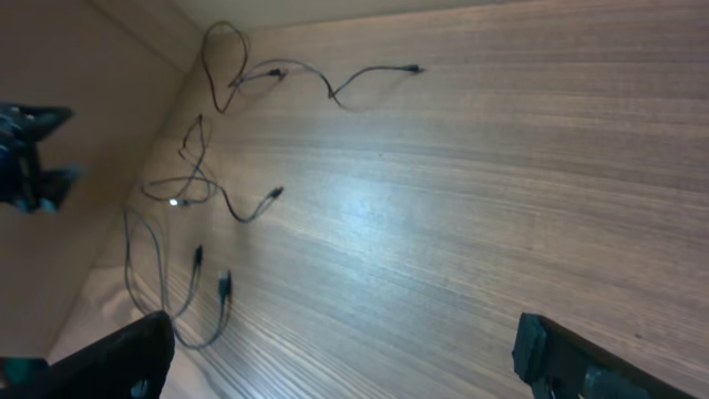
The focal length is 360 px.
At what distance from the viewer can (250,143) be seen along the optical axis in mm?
638

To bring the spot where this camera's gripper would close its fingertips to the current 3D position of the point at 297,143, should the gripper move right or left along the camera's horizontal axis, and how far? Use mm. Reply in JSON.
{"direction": "left", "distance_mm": 86}

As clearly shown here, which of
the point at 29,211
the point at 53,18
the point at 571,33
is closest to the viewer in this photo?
the point at 571,33

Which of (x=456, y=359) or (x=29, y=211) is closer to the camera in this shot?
(x=456, y=359)

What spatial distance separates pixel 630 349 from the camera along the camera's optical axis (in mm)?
298

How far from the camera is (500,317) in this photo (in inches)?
13.96

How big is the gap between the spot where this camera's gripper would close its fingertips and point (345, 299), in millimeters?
360

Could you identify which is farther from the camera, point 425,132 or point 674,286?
point 425,132

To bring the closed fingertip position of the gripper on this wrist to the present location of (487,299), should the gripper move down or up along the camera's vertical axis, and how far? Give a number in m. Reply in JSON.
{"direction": "down", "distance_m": 0.068}

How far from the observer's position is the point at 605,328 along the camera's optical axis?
31.1 centimetres

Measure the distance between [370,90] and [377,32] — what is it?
0.365 ft

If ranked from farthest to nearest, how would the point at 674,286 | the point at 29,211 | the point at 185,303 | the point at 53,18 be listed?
the point at 53,18 > the point at 185,303 > the point at 29,211 > the point at 674,286

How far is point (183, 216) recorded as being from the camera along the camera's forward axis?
0.663 m

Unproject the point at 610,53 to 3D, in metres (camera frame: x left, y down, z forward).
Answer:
(-0.285, -0.159, 0.389)

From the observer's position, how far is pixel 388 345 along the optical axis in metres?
0.398

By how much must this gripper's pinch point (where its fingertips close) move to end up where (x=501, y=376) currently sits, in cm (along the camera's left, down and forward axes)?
(-14.2, 13.3, 24.2)

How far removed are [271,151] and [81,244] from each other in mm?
483

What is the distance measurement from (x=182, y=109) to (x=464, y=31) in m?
0.617

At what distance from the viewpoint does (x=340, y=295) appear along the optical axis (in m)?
0.448

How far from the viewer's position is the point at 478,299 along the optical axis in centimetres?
37.0

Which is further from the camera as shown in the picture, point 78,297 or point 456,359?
point 78,297

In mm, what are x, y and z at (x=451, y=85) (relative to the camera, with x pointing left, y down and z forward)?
(-133, -149, 475)

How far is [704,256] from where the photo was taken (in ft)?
0.972

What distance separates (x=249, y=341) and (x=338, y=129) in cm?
33.0

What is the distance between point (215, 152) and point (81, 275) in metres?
0.406

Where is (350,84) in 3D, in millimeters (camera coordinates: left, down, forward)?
(0, -180, 568)

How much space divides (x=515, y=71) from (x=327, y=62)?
12.20 inches
